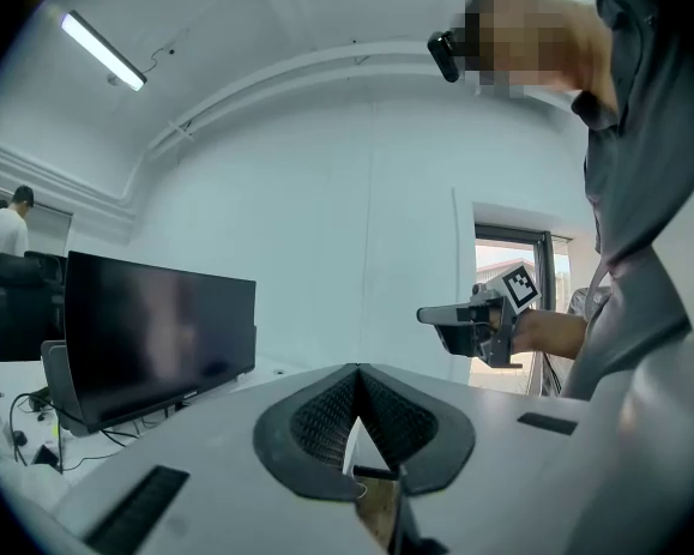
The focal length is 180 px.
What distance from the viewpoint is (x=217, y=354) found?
19.52 inches

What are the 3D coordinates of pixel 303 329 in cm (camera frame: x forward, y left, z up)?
(101.4, 25.0, -29.8)

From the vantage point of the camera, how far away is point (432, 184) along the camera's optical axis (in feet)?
3.165

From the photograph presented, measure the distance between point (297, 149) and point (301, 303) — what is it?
3.928 feet

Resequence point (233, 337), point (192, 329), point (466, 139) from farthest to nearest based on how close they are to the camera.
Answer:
point (466, 139), point (233, 337), point (192, 329)

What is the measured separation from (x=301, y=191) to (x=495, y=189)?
1.279 meters

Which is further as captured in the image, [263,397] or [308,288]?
[308,288]

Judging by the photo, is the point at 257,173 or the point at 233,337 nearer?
the point at 233,337

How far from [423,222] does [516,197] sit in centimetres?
69.3

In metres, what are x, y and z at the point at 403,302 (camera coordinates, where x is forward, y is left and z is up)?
(0.916, -0.294, -0.132)

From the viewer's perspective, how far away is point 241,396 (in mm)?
66

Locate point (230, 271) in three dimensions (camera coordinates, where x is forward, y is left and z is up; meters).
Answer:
(1.207, 0.853, 0.043)

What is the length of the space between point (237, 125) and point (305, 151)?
1263mm

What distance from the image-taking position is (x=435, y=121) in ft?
3.359

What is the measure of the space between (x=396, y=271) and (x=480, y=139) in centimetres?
119.4

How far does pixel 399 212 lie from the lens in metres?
0.984

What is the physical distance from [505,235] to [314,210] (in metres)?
1.320

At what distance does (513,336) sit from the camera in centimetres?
20.7

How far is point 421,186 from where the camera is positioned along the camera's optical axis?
3.204ft

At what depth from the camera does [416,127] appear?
41.18 inches

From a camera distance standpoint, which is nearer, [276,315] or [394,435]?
[394,435]

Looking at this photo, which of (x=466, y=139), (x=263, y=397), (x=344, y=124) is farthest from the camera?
(x=344, y=124)

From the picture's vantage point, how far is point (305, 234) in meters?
1.099
